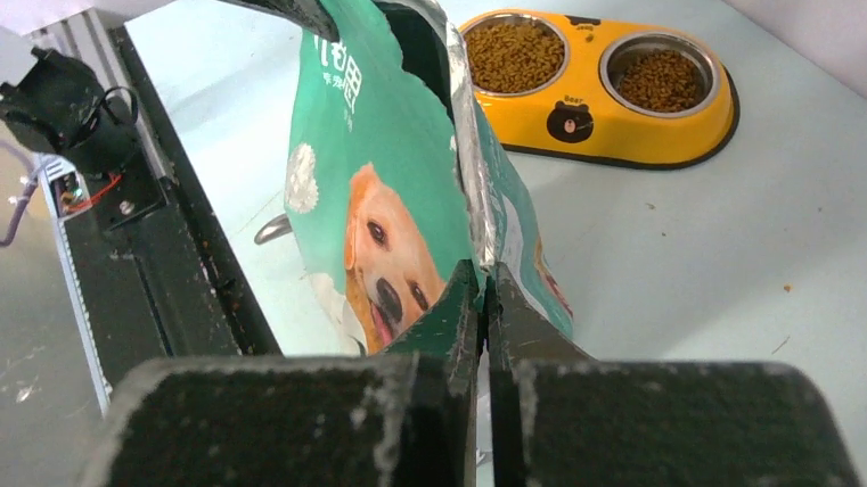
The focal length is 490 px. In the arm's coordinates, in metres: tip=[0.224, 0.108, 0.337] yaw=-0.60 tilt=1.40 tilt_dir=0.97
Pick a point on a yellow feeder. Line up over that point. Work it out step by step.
Yellow feeder: pixel (569, 120)
Spot straight below the gripper: (485, 272)
Gap right in the image ≈ 0.088 m
Gap up in the image ≈ 0.298 m
Image right, in the arm's axes = (cos(yaw), sin(yaw)) = (cos(-0.60), sin(-0.60)) = (0.825, -0.565)
Image up, in the arm's axes = (-sin(yaw), cos(yaw)) = (0.565, 0.825)
Move = gap right · image right + gap up · image up = 0.088 · (0.825, -0.565) + 0.298 · (0.565, 0.825) = (0.241, 0.196) m
Goal = tip + move = (0.224, 0.108) + (0.241, 0.196) = (0.465, 0.304) m
Distance to move = √(0.241² + 0.196²) = 0.311 m
Lined up already (within 0.02 m)? 0.311 ≥ 0.02, so no
